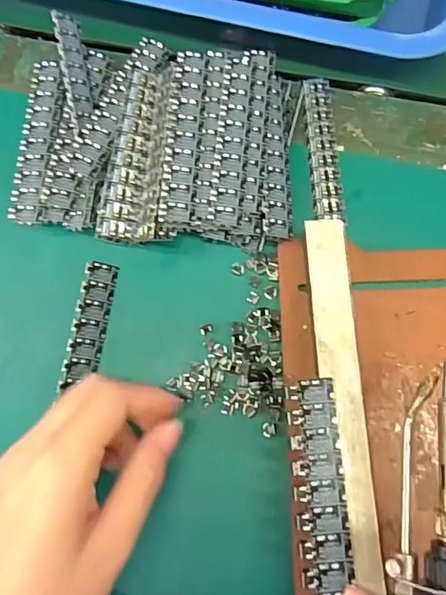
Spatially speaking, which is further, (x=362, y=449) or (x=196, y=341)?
(x=196, y=341)

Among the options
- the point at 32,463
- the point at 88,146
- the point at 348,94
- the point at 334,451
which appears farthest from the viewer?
the point at 348,94

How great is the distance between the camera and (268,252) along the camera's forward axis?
0.990 feet

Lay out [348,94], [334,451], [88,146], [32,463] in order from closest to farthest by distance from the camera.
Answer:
[32,463], [334,451], [88,146], [348,94]

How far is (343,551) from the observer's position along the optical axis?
237 millimetres

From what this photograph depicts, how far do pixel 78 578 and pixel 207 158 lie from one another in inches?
7.99

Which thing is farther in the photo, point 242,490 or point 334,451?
point 242,490

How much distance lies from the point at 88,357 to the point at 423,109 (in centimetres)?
26.1

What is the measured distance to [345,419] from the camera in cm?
24.7

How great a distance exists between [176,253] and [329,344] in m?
0.111

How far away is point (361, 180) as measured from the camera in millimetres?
307

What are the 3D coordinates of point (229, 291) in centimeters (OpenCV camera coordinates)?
(0.4, -0.5, 30.0)

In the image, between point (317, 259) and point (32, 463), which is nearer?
point (32, 463)

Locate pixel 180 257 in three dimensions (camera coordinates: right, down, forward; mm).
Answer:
(-26, -26, 310)

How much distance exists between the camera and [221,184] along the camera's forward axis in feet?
0.916

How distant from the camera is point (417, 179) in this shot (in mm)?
306

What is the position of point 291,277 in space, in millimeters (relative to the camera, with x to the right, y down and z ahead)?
(40, -14, 293)

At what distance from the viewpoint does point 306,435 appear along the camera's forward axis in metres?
0.246

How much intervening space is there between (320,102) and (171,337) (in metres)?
0.179

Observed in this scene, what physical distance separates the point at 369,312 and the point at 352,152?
0.105m

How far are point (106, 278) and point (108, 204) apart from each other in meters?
0.044

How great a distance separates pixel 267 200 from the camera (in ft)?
0.934

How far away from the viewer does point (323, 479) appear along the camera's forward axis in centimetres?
24.2
